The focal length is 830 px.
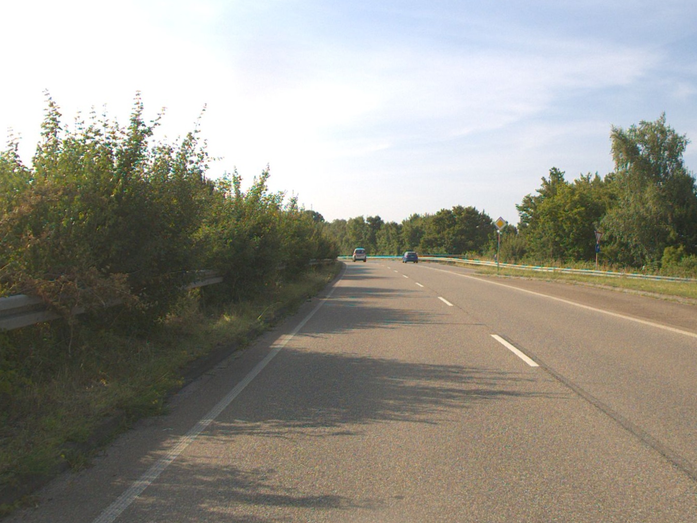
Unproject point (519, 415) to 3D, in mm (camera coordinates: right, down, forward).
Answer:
(1579, 1357, 7665)

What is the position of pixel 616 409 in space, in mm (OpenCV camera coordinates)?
(2563, 1346, 7854)

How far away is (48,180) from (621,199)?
54.3 metres

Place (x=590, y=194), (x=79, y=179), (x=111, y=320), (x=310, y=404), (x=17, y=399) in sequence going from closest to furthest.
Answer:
(x=17, y=399)
(x=310, y=404)
(x=79, y=179)
(x=111, y=320)
(x=590, y=194)

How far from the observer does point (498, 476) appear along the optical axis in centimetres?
556

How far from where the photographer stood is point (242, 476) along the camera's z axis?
575cm

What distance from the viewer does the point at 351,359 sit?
451 inches

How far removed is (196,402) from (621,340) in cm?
813

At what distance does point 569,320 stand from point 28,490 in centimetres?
1390

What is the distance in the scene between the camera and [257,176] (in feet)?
65.7

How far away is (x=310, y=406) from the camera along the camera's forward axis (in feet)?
26.6

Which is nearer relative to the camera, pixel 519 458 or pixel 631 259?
pixel 519 458

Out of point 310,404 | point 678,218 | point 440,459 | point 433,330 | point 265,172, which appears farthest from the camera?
point 678,218

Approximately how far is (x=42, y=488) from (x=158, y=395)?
2.05 metres

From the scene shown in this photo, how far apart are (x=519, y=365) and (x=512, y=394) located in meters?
2.24

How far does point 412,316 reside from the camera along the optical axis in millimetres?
18559

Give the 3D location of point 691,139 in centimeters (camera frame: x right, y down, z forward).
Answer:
(2311, -781, 5488)

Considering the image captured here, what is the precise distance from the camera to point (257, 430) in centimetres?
711

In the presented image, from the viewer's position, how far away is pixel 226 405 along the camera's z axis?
8148 mm

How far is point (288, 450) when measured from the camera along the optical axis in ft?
21.0

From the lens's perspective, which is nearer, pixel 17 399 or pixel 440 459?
pixel 440 459

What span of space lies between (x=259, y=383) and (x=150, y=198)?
8.02ft

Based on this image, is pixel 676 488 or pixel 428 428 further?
pixel 428 428
